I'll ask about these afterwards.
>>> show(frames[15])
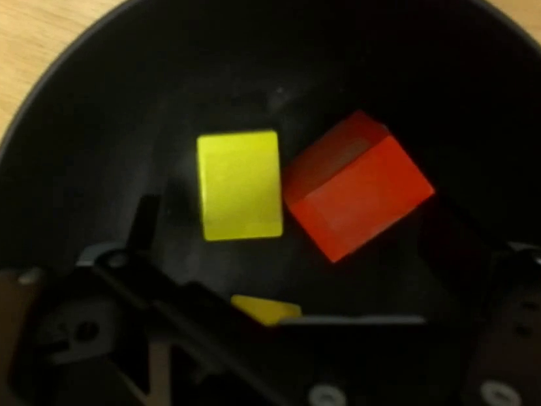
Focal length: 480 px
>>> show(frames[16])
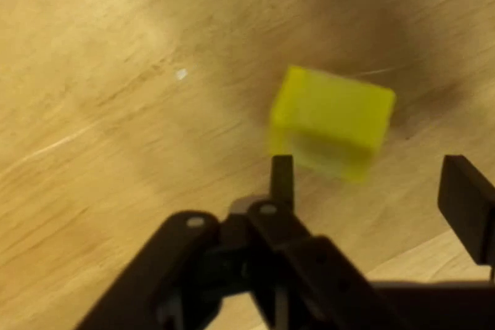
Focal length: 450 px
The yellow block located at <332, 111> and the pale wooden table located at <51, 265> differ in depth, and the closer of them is the yellow block.
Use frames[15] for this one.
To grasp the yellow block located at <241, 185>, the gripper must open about 2.8 centimeters.
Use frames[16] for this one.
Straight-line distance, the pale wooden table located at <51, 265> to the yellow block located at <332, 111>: 17.7 centimeters.
